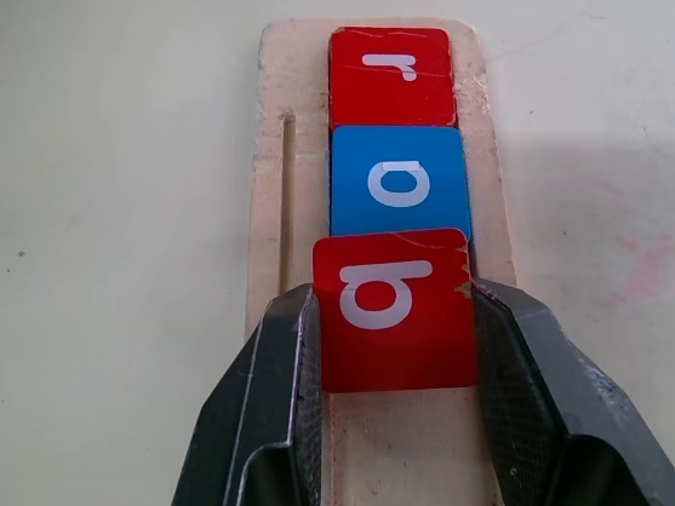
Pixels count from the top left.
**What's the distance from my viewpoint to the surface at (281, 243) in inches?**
4.4

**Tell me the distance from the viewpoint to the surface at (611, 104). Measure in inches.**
5.0

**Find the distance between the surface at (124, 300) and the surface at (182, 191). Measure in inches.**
1.2

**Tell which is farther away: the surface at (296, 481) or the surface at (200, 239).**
surface at (200, 239)

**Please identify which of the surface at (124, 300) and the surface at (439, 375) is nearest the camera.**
surface at (439, 375)

